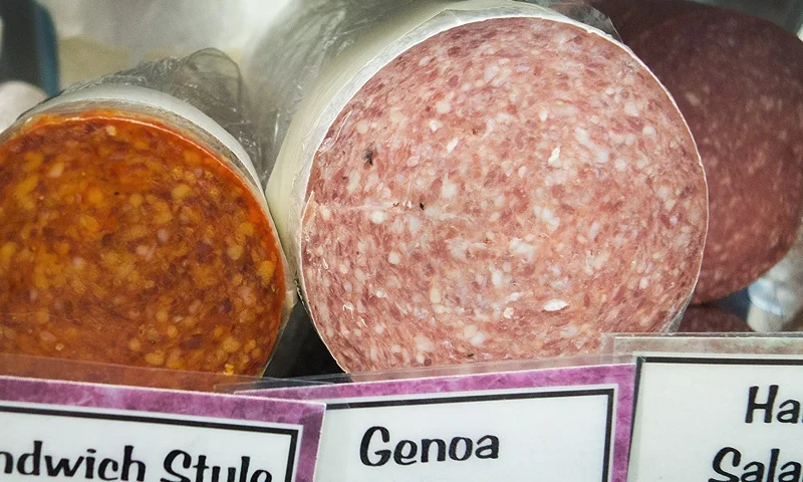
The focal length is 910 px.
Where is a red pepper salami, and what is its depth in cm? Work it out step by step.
Position in the image: (501, 202)
Edge pixels: (302, 265), (691, 139)
Span in the image = √((691 − 302)² + (265 − 139)²) = 409 px
Physical span ≈ 10.5 cm
Depth = focal length × physical span ÷ span in the image = 910 × 10.5 ÷ 409 = 23.4 cm
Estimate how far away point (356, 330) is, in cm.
24.3
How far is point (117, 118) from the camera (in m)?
0.227
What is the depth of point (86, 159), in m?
0.227
